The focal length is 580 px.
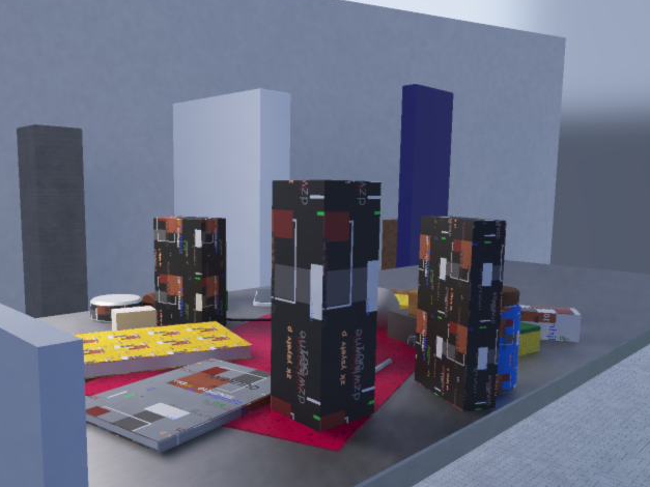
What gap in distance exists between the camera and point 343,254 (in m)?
0.520

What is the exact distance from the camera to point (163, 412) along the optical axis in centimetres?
52.7

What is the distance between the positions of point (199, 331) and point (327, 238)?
37.8 centimetres

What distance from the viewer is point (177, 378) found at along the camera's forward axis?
2.052 feet

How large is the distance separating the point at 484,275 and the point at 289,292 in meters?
0.194

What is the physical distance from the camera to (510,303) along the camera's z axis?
24.74 inches

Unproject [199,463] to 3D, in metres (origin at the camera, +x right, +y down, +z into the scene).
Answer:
(-0.101, 0.177, 0.454)

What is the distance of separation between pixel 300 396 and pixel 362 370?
6.4 centimetres

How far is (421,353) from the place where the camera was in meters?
0.659

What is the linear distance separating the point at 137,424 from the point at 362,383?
8.25 inches

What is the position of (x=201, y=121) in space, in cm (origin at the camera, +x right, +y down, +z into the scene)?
(-48.7, -48.0, 228.6)

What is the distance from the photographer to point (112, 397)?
56.3 centimetres

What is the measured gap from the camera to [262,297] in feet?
3.703

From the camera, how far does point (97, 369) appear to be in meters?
0.653

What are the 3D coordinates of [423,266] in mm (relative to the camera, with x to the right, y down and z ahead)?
(110, 26, 653)

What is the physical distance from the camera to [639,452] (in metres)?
2.227
